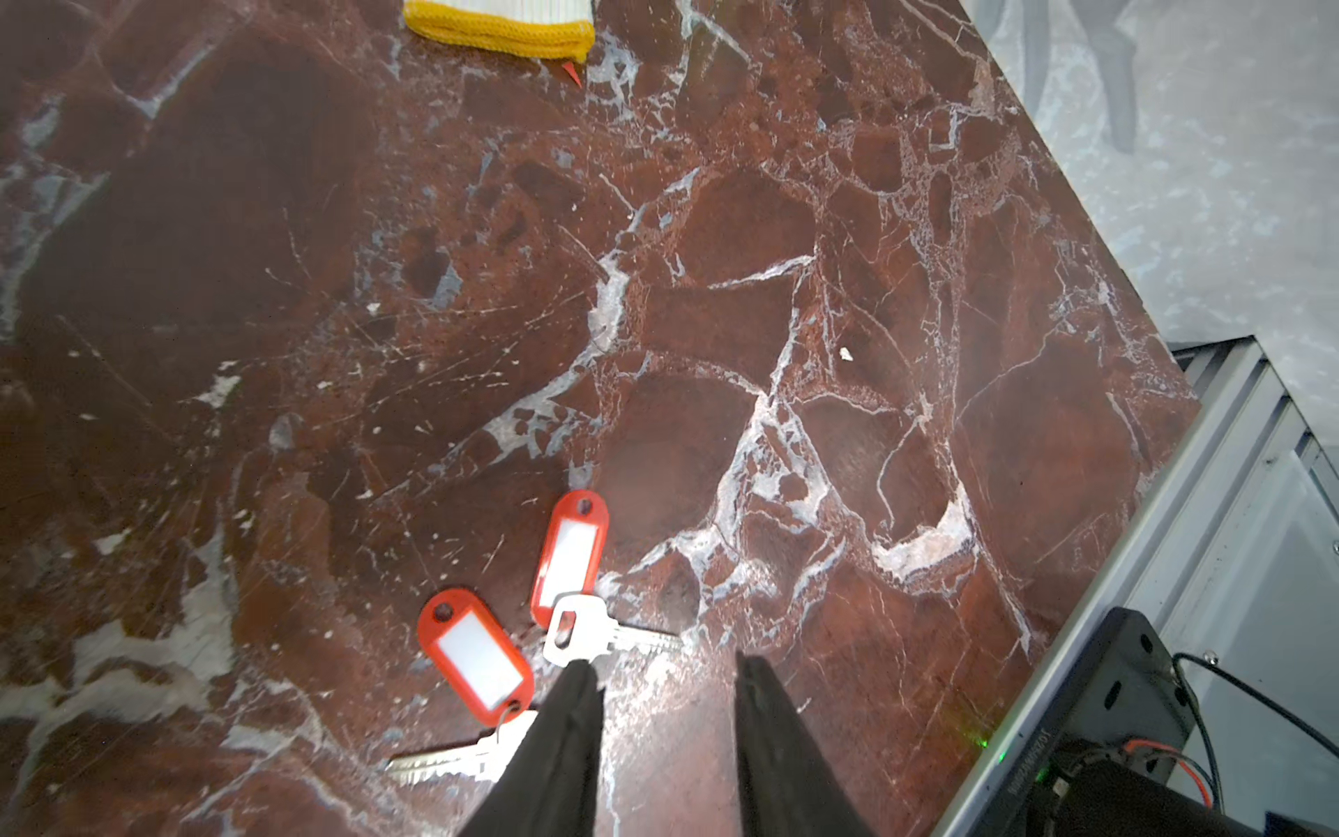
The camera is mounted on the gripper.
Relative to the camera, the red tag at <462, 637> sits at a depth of 16 cm.
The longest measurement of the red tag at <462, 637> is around 5 cm.
